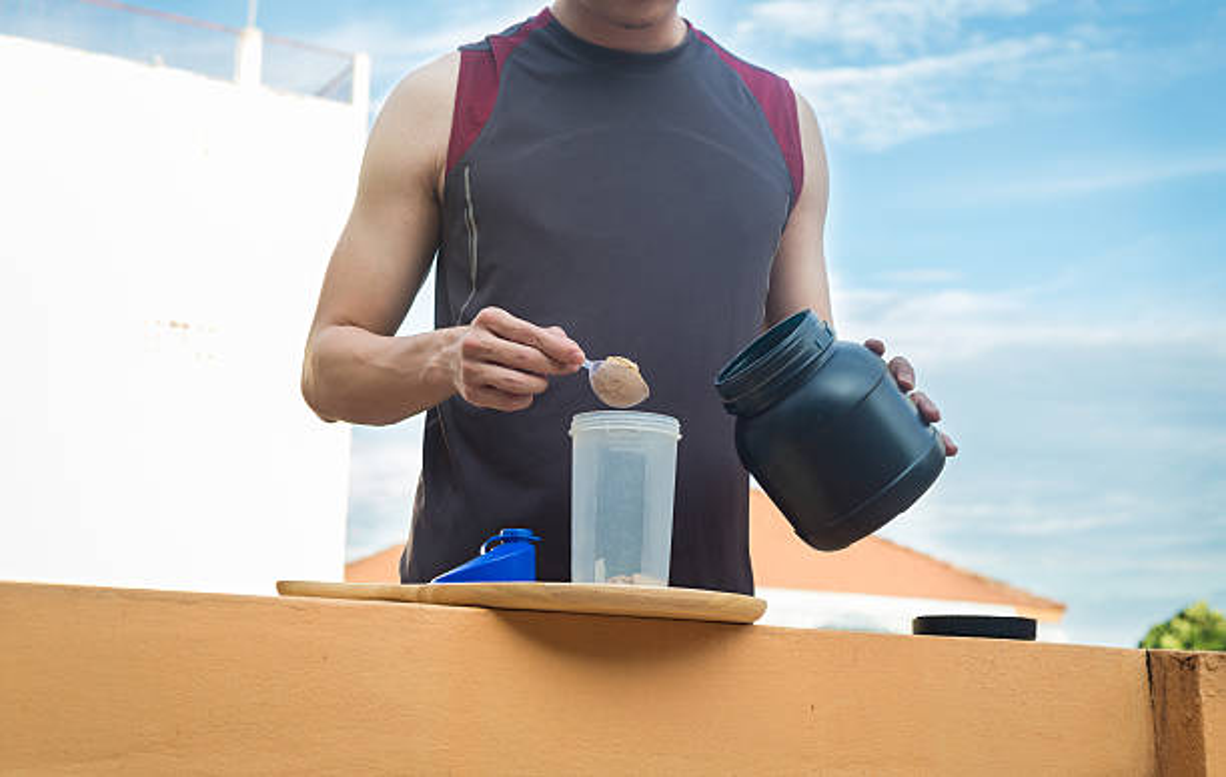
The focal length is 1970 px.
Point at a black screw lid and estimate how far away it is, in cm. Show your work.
Position in the image: (974, 625)
Endpoints: (912, 623), (1036, 627)
Apparent size = √((1036 - 912)² + (627 - 623)²) = 124 px
Real size ≈ 11.4 cm
Depth = focal length × real size / apparent size = 1970 × 11.4 / 124 = 181.1 cm
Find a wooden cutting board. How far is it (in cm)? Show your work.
Position in the image: (553, 597)
Endpoints: (277, 585), (762, 605)
Apparent size = √((762 - 277)² + (605 - 585)²) = 485 px
Real size ≈ 39.7 cm
Depth = focal length × real size / apparent size = 1970 × 39.7 / 485 = 161.3 cm
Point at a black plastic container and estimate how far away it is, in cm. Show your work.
Position in the image: (828, 431)
Endpoints: (756, 341), (894, 515)
Apparent size = √((894 - 756)² + (515 - 341)²) = 222 px
Real size ≈ 20.3 cm
Depth = focal length × real size / apparent size = 1970 × 20.3 / 222 = 180.1 cm
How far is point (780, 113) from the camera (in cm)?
236.7
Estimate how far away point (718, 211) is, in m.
2.234
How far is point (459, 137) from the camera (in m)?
2.197
